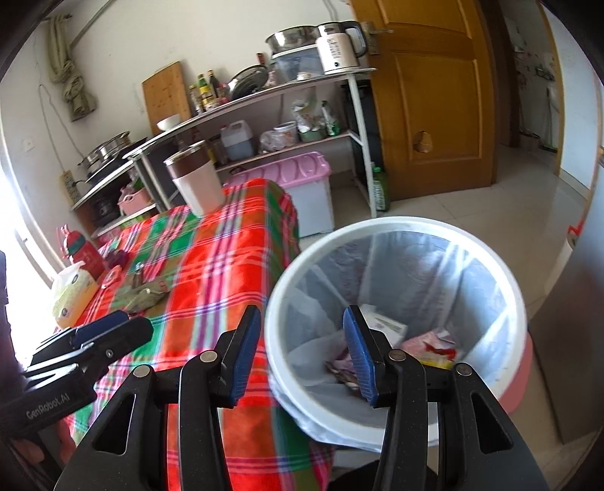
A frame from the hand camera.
Guess how far the point at (365, 256) is from the lens. Roughly is fine.
Roughly 11 inches from the viewpoint.

Tell me if the lined trash bin @ (396, 226) is beyond 8 inches from the camera. Write 1 for yes and 0 for no.
1

the depth at the point at (455, 176)? Roughly is fine.
Looks like 42 inches.

How far is the point at (290, 386) from the lined trash bin @ (396, 226)? Roughly is fine.
Approximately 8 inches.

Depth ordering question: the point at (442, 374) in front of the point at (459, 286) relative to the camera? Write 1 for yes and 0 for no.
1

The point at (290, 386) or the point at (175, 195): which one is nearer the camera?
Pretty sure it's the point at (290, 386).

Please report the distance between the lens and the point at (261, 102). Roughly is fine.
The point at (261, 102) sits about 44 inches away.

Say how far the point at (442, 374) is from the point at (455, 176). Roughly is fine.
They're about 55 inches apart.

